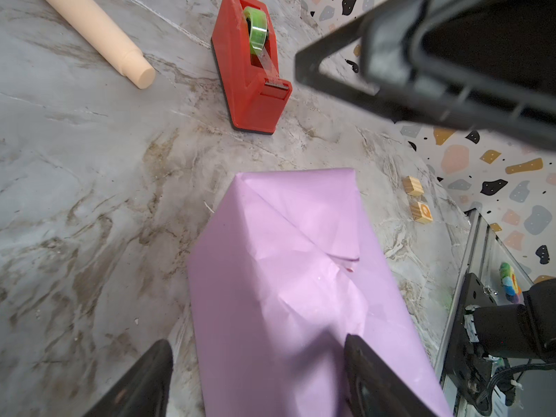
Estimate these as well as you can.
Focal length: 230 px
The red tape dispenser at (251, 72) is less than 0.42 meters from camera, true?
yes

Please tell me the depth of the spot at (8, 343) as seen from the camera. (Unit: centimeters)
Somewhere near 12.4 centimeters.

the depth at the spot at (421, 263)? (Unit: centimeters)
38.7 centimeters.

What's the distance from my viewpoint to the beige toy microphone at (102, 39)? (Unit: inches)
Close to 8.7 inches.

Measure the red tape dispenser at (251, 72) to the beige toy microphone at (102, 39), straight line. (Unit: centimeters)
About 14.9 centimeters apart.

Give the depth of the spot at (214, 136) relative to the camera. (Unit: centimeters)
27.4 centimeters.

